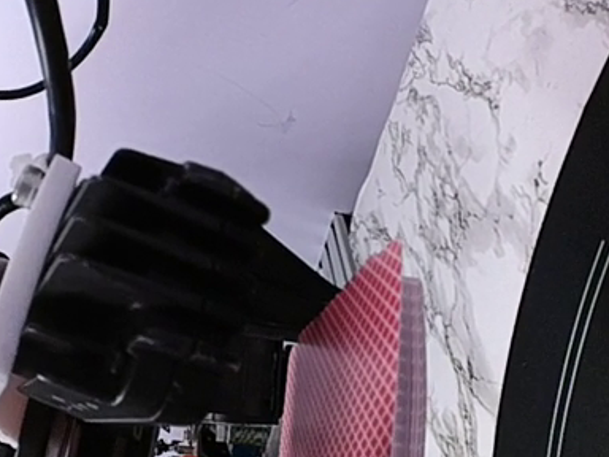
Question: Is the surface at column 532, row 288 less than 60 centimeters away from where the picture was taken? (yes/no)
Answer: Yes.

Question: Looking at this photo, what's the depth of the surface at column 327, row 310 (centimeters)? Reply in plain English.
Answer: The distance between the lens and the surface at column 327, row 310 is 15.8 centimeters.

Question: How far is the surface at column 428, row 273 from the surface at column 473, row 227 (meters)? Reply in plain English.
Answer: The actual distance between the surface at column 428, row 273 and the surface at column 473, row 227 is close to 0.065 meters.

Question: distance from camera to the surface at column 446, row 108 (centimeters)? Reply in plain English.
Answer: Looking through the camera, the surface at column 446, row 108 is about 38.2 centimeters away.

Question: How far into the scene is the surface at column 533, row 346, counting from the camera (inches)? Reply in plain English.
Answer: Relative to the camera, the surface at column 533, row 346 sits at a depth of 9.4 inches.

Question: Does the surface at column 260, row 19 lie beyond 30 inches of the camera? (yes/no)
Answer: No.

